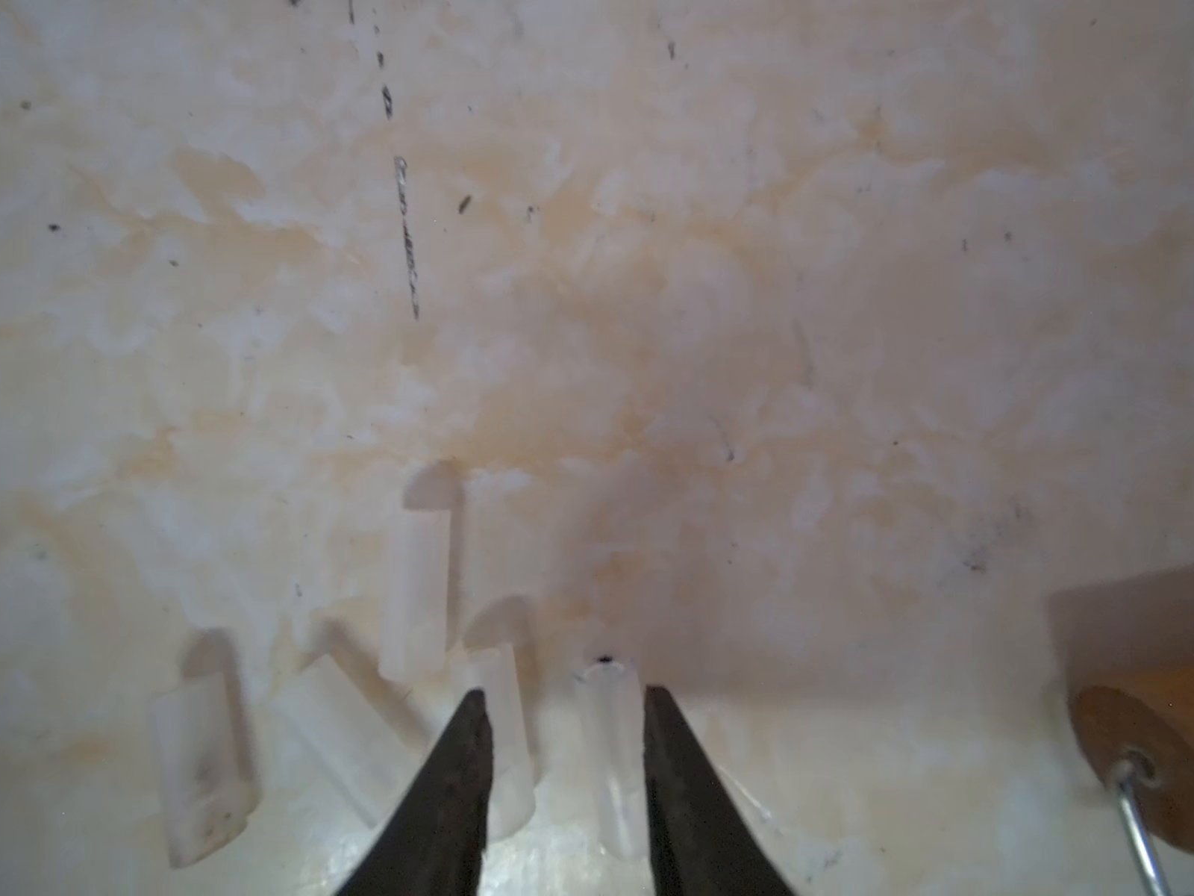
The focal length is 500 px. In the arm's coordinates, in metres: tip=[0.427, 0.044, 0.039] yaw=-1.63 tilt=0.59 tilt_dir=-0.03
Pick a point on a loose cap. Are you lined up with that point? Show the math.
Loose cap: at (609, 753)
Where the gripper would land: (572, 675)
Error right in the picture ≈ 0.009 m
Error up in the picture ≈ -0.017 m
Picture right, in the arm's axes = (cos(yaw), sin(yaw)) = (cos(-1.63), sin(-1.63)) = (-0.059, -0.998)
Picture up, in the arm's axes = (-sin(yaw), cos(yaw)) = (0.998, -0.059)
Move = error right × picture right + error up × picture up = 0.009 × (-0.059, -0.998) + (-0.017) × (0.998, -0.059) = (-0.017, -0.008) m
New position = tip + move = (0.427, 0.044) + (-0.017, -0.008) = (0.410, 0.036) m
Length of the move = √((-0.017)² + (-0.008)²) = 0.019 m
Lined up (within 0.02 m)? 0.019 < 0.02, so yes
